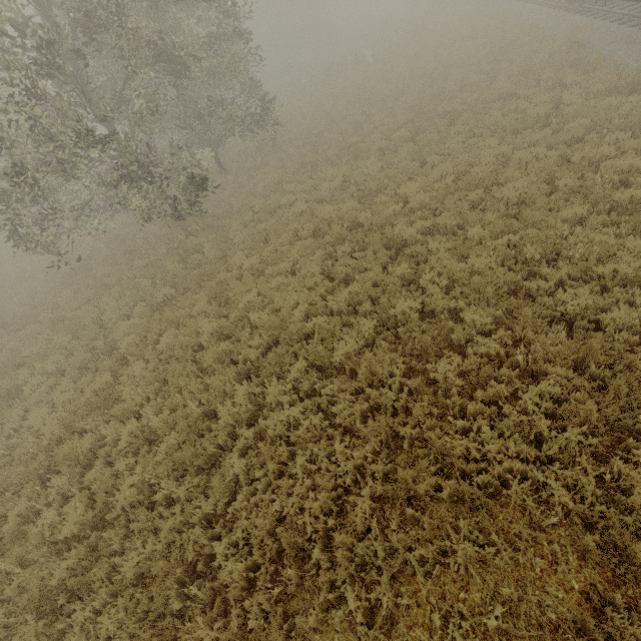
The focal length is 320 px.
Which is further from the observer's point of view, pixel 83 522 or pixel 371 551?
pixel 83 522

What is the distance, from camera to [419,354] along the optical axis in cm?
609

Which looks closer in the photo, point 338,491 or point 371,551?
point 371,551

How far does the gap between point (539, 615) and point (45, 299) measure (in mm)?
19727

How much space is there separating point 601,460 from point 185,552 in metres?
6.15

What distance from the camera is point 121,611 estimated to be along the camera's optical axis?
4.59m

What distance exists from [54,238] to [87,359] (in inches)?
254

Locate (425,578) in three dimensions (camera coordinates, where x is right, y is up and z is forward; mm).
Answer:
(1315, -3241, 4027)

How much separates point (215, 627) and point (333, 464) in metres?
2.50

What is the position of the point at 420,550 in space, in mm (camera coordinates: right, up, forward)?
(1270, -2930, 4086)

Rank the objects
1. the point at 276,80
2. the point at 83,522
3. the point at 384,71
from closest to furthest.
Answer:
the point at 83,522 → the point at 384,71 → the point at 276,80

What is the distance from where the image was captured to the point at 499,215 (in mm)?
8367

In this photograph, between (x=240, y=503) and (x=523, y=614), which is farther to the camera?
(x=240, y=503)

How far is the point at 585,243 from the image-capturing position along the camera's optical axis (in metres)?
6.54

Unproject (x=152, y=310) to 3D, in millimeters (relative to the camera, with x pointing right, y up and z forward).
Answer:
(-5631, 319, 10758)

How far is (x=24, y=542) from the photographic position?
6145 mm

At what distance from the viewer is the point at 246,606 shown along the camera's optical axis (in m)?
4.26

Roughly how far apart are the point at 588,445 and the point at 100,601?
746 cm

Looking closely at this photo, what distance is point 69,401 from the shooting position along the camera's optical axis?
8.73 m

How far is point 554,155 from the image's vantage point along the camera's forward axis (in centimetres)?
920

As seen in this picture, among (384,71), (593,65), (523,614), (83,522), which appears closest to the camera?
(523,614)

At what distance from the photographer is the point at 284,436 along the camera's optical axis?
5.96m

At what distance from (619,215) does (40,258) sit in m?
28.8
